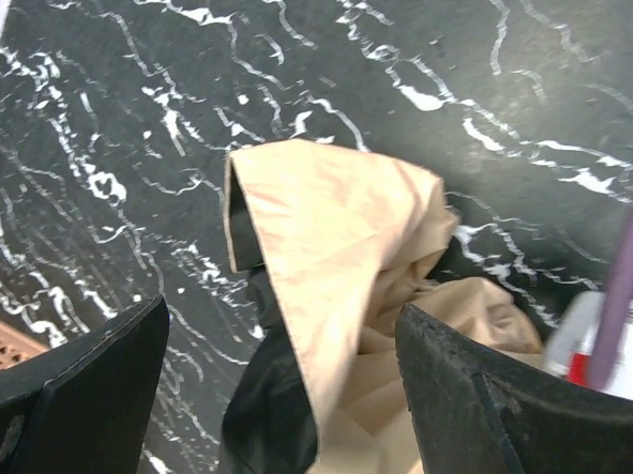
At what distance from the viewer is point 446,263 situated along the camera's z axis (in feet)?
0.93

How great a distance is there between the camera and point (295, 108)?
0.31 metres

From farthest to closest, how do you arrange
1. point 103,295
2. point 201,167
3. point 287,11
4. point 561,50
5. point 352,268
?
point 103,295 → point 201,167 → point 287,11 → point 561,50 → point 352,268

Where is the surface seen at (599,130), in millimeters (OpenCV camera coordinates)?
(144, -55, 246)

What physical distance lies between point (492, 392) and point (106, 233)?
0.37 metres

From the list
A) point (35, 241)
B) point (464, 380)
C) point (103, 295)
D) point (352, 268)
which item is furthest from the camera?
point (35, 241)

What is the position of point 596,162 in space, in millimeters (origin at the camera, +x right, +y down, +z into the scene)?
(144, -39, 248)

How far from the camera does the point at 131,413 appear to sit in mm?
111

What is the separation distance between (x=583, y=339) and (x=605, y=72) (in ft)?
0.49

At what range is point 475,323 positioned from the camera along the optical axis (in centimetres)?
23.0

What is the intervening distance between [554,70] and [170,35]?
0.26 metres

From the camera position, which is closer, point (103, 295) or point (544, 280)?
point (544, 280)

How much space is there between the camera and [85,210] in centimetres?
39.3

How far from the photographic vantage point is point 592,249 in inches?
9.99

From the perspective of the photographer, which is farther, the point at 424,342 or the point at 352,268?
the point at 352,268

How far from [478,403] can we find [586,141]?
0.21 metres

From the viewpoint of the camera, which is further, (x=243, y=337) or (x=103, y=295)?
(x=103, y=295)

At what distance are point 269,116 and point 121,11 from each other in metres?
0.16

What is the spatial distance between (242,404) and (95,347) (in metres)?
0.05

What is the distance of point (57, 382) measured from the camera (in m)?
0.08

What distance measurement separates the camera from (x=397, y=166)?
19.5cm

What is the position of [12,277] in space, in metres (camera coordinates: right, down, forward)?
(-0.308, 0.041, 0.445)

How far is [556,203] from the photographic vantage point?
258 millimetres
